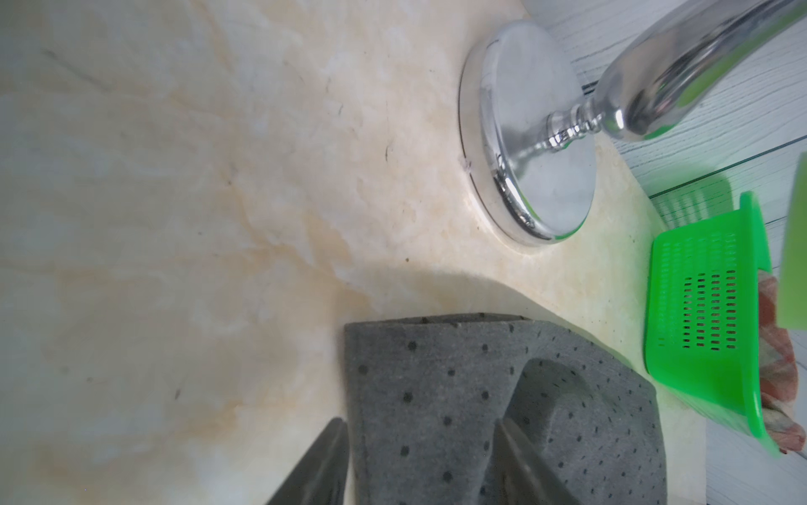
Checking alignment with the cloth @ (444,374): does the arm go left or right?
right
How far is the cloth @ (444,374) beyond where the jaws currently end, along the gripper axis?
1.5 in
